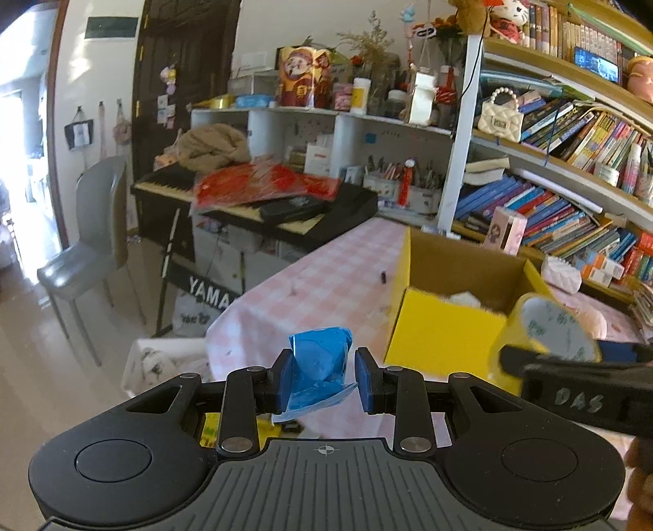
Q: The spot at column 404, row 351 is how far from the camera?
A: 35.9cm
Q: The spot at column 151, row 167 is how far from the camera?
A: 189.1cm
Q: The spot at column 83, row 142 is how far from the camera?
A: 149.0cm
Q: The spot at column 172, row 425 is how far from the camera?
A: 6.2cm
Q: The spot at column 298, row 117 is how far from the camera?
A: 120.3cm
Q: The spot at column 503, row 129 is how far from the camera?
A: 62.9cm
